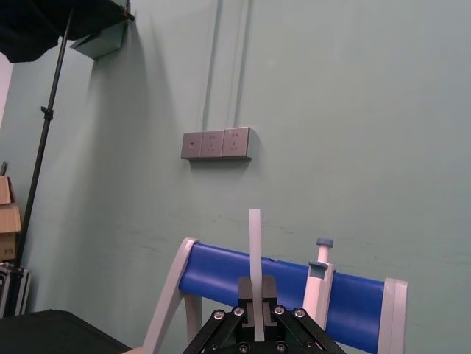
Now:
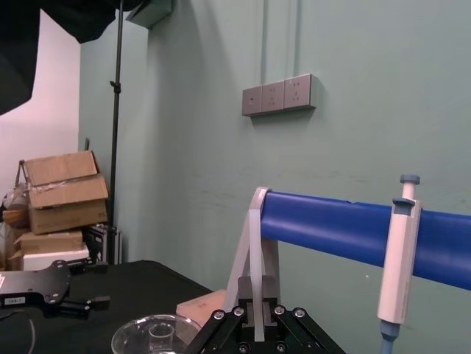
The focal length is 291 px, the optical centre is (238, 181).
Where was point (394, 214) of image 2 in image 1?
[309, 277]
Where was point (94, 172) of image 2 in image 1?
[7, 202]
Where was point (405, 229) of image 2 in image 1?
[319, 292]
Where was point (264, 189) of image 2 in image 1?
[192, 240]
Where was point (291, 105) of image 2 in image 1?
[229, 154]
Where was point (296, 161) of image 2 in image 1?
[230, 208]
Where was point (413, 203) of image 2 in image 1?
[326, 267]
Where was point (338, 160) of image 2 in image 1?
[270, 211]
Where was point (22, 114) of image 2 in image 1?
out of view
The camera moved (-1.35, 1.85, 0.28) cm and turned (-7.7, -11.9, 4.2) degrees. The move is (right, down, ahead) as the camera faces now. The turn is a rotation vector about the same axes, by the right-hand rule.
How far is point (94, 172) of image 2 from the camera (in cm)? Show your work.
Match in image 1: (7, 202)
Lens distortion: small
Corrected for the turn = (7, 202) rotated by (7.7, 11.9, -4.2) degrees = (94, 175)
Disparity in y = 175 - 172 = 3 px, too small to triangulate
Estimated depth ≈ 181.8 cm
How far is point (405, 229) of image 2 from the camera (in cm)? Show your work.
Match in image 1: (319, 292)
Lens distortion: small
Corrected for the turn = (319, 292) rotated by (7.7, 11.9, -4.2) degrees = (391, 248)
Disparity in y = 248 - 229 = 19 px
Pixels from centre = 248 - 181 = 67 px
Depth = (focal length * move down - pixels from centre * move ahead) / disparity = (291 * 1.85 - 67 * 0.28) / 19 = (538.35 - 18.76) / 19 = 519.59 / 19 = 27.3 cm
